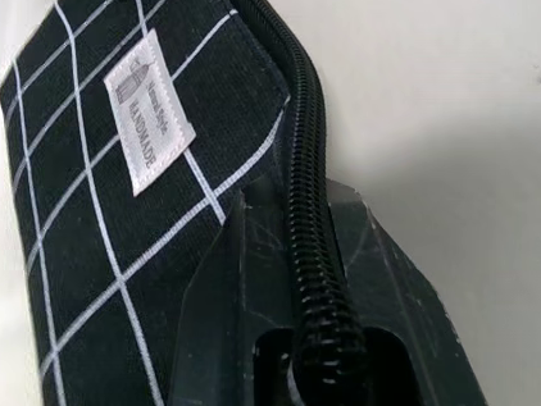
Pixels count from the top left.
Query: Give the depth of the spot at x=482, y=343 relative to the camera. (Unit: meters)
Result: 0.095
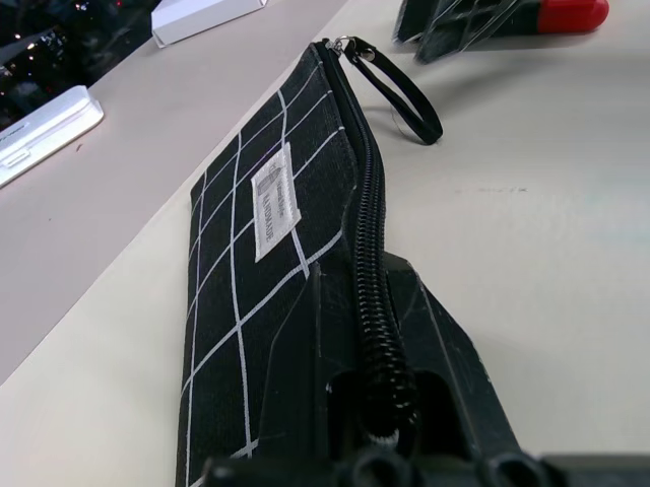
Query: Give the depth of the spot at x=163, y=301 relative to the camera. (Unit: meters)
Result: 0.221
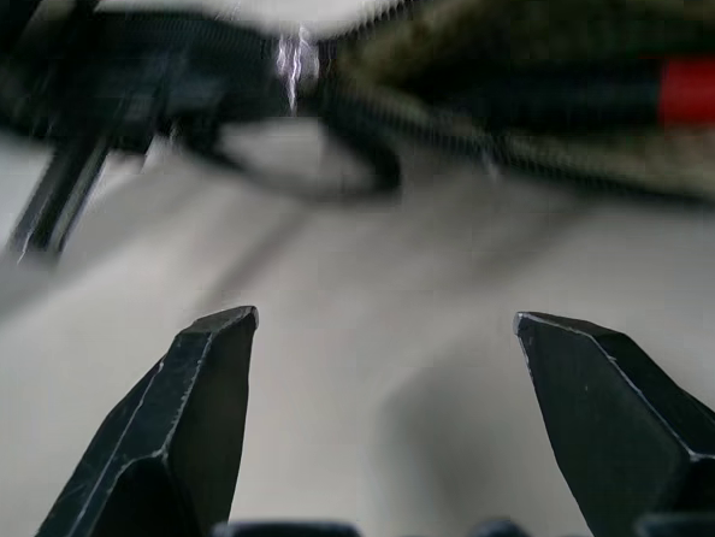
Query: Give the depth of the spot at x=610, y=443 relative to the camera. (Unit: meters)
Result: 0.069
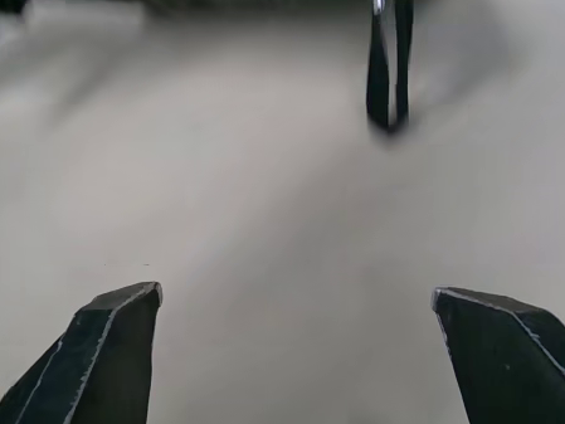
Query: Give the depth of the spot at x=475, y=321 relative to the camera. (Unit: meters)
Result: 0.086
